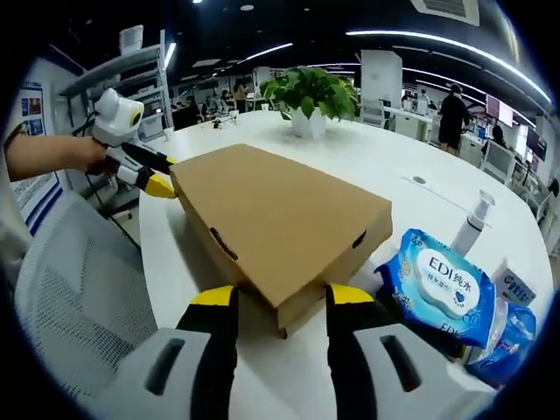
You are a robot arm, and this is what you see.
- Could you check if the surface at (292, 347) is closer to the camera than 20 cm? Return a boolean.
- True
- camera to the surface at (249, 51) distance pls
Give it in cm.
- 426.0 cm.
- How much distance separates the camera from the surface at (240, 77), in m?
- 5.350 m.
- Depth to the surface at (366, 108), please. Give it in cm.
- 273.1 cm.
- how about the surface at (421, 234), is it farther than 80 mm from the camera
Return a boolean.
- True
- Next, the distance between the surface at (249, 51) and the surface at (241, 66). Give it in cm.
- 96.9 cm.
